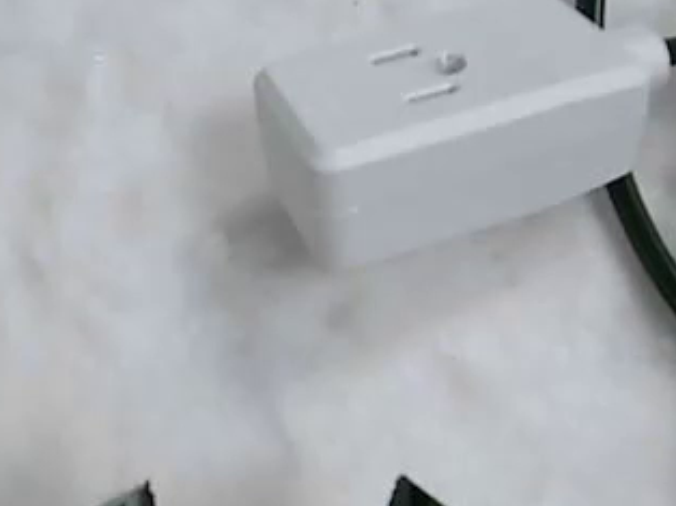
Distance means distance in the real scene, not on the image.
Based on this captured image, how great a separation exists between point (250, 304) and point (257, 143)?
2.4 centimetres

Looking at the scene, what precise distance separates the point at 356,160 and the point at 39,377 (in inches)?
2.37

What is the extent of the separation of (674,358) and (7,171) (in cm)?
10.0

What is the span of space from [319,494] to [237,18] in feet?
0.238

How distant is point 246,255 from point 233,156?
0.051 feet

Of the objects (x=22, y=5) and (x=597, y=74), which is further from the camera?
(x=22, y=5)

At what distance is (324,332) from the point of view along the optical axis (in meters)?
0.140

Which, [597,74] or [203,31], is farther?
[203,31]

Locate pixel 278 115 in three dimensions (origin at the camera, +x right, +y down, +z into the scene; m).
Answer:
(-0.007, -0.017, 0.124)

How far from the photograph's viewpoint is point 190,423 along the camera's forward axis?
0.453ft

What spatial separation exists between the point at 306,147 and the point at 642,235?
1.93 inches

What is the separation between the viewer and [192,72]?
15.1 cm

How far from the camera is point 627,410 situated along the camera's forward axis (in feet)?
0.444

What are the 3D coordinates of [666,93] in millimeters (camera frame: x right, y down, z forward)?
(44, -22, 146)

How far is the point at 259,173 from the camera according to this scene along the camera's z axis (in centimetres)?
14.6

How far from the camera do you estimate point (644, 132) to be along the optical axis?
14.5cm

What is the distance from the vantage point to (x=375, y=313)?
140mm

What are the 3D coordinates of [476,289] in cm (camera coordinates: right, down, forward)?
(1.9, 0.5, 14.0)

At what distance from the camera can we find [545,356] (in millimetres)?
138

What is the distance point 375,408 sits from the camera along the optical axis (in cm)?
13.7
